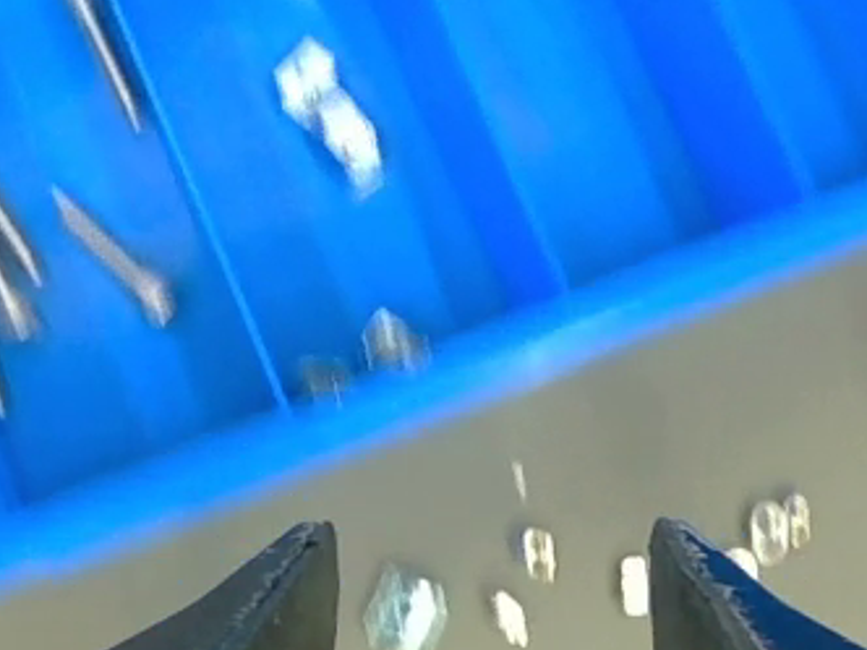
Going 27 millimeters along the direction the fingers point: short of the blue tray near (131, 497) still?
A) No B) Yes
B)
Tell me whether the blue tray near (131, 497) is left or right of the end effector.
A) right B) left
B)
